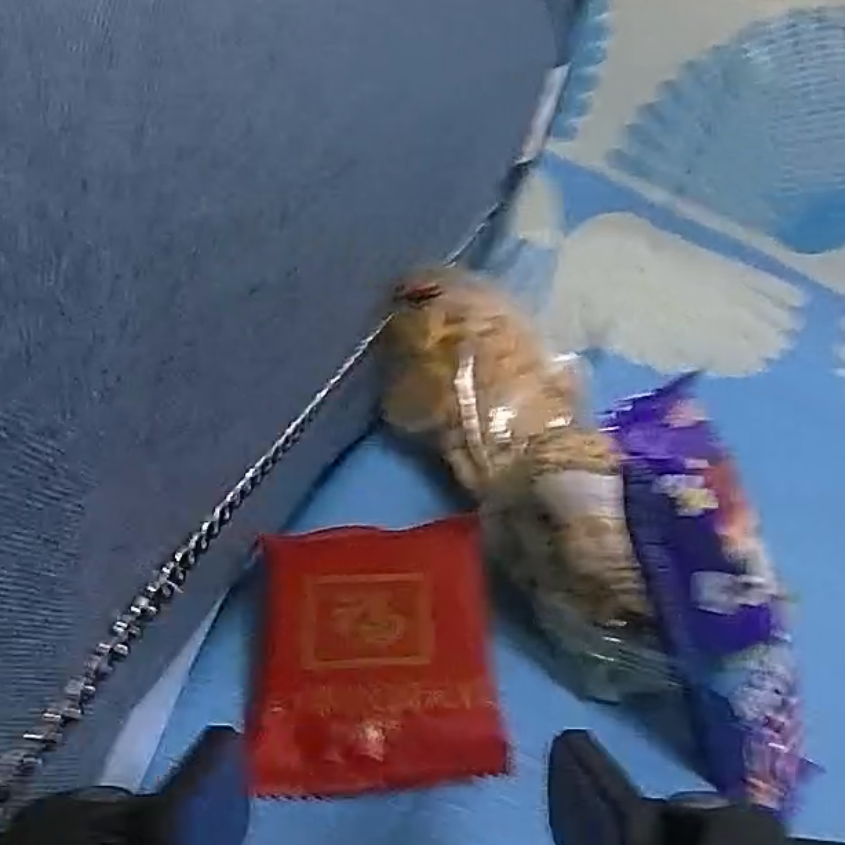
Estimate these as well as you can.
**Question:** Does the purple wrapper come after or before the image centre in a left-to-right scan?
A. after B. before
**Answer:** A.

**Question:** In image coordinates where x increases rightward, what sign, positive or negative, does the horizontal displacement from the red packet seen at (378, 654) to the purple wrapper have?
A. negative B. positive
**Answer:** B.

